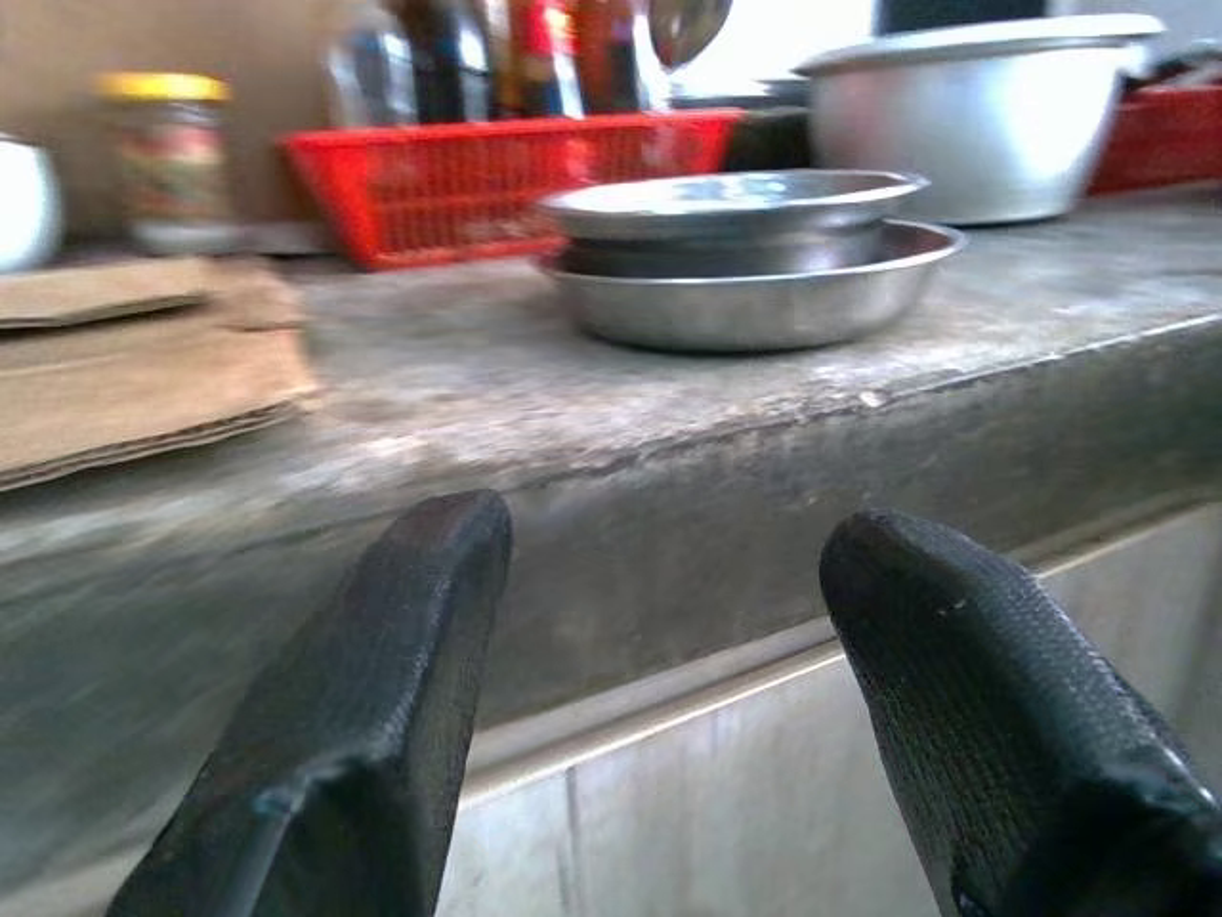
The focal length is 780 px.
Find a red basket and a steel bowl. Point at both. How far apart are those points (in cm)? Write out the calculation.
Red basket: at (443, 191), depth: about 48.2 cm
Steel bowl: at (821, 306), depth: about 25.2 cm
Difference in the image plane: about 21.0 cm
Depth difference = 48.2 - 25.2 = 23.0 cm
Straight-line distance = sqrt(difference in the image plane^2 + depth difference^2) = sqrt(21.0^2 + 23.0^2) = 31.1 cm
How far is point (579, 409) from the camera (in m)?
0.23
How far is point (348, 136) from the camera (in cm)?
43.4
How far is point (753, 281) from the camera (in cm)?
24.1
